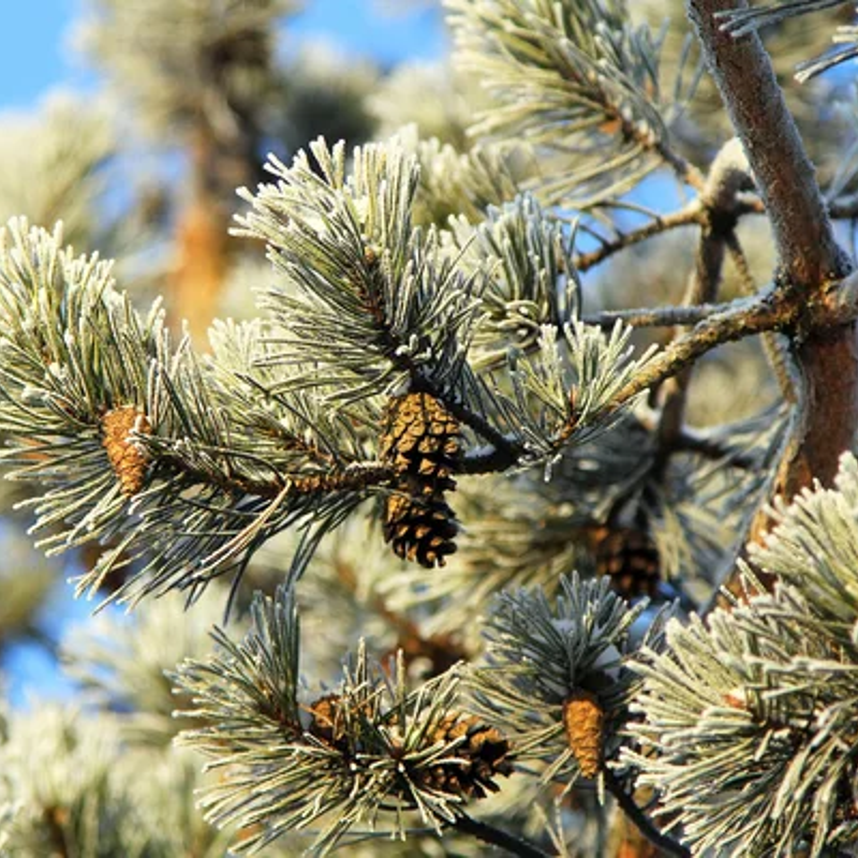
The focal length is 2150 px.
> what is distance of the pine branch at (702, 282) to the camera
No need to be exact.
1.17 metres
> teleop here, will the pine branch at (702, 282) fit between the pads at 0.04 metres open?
yes
